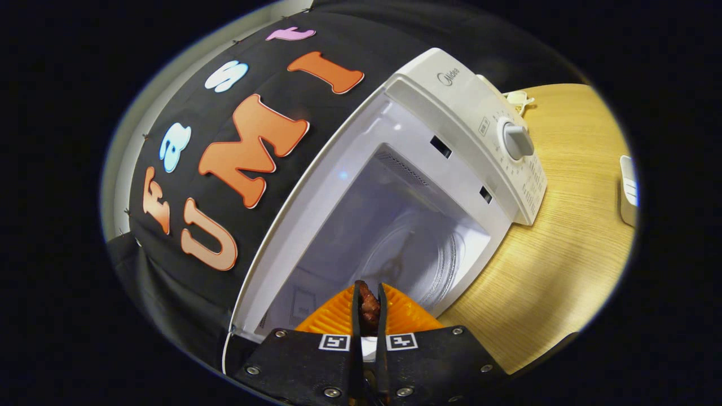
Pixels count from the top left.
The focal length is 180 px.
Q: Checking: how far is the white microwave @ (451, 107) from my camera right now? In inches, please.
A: ~3.7 inches
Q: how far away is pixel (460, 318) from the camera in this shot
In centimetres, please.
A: ~18.2 centimetres
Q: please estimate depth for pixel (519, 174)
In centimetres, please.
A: ~12.1 centimetres
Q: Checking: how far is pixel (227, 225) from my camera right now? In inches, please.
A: ~20.1 inches
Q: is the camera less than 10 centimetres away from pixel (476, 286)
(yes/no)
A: No
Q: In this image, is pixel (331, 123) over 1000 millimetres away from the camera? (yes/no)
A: No
